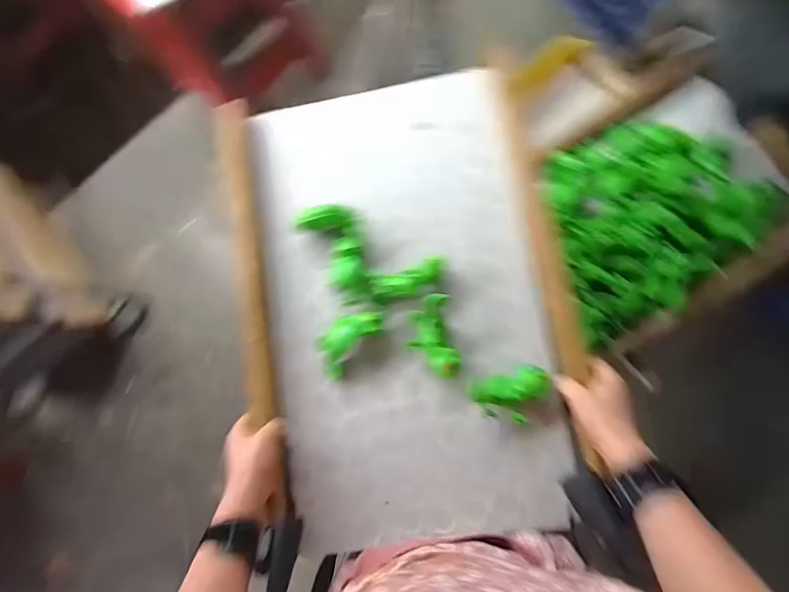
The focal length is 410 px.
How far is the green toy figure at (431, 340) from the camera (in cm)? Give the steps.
Opposite edges: (429, 293), (446, 378)
Real size ≈ 10.5 cm
Size in pixels = sqrt((446 - 429)^2 + (378 - 293)^2) = 87 px
Depth = focal length * real size / size in pixels = 410 * 10.5 / 87 = 49.5 cm
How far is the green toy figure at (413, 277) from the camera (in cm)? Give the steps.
Opposite edges: (371, 292), (446, 267)
Real size ≈ 9.7 cm
Size in pixels = sqrt((446 - 371)^2 + (292 - 267)^2) = 79 px
Depth = focal length * real size / size in pixels = 410 * 9.7 / 79 = 50.3 cm
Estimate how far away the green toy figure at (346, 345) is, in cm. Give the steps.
Opposite edges: (381, 312), (327, 374)
Real size ≈ 10.4 cm
Size in pixels = sqrt((381 - 327)^2 + (374 - 312)^2) = 82 px
Depth = focal length * real size / size in pixels = 410 * 10.4 / 82 = 52.0 cm
